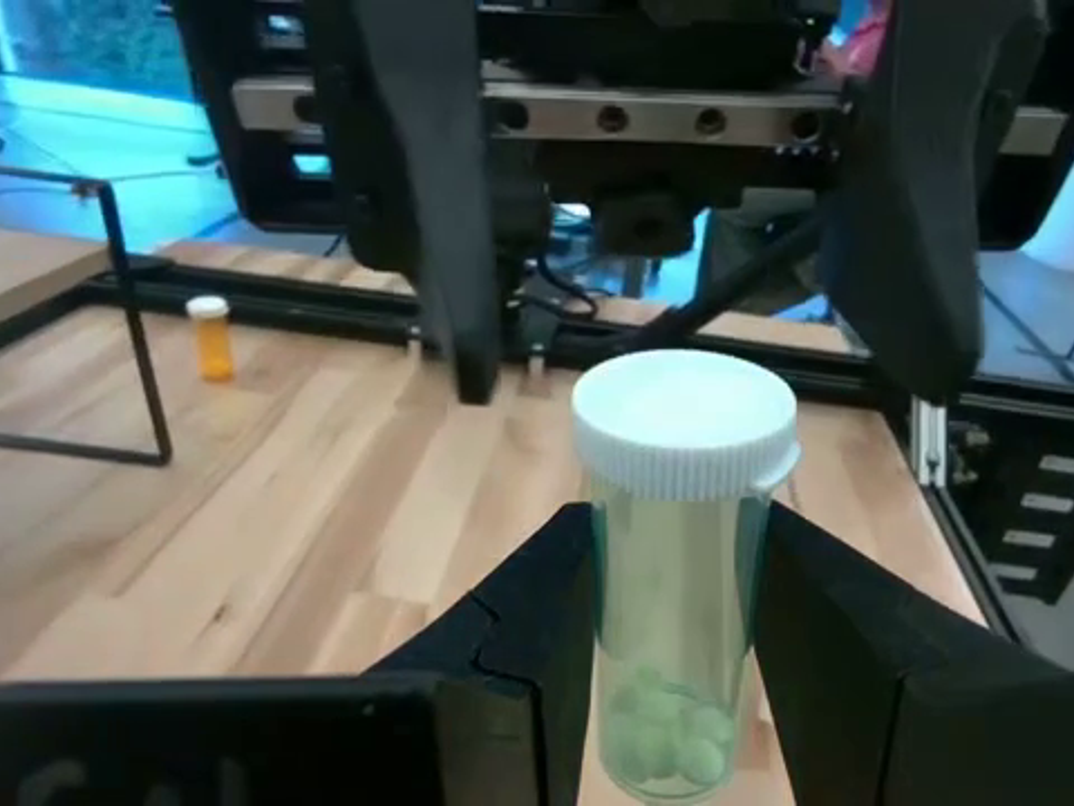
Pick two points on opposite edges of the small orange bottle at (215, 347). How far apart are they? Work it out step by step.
Real span ≈ 6.7 cm
Opposite edges: (205, 296), (223, 381)
Apparent span = √((223 - 205)² + (381 - 296)²) = 87 px
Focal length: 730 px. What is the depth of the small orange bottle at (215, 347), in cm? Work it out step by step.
Distance from the camera = focal length · real span / apparent span = 730 · 6.7 / 87 = 56.2 cm
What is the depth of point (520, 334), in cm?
64.3
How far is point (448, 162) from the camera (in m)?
0.105
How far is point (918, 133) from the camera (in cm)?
11.8
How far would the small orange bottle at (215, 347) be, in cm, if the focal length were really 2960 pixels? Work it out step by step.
Distance from the camera = focal length · real span / apparent span = 2960 · 6.7 / 87 = 228.0 cm
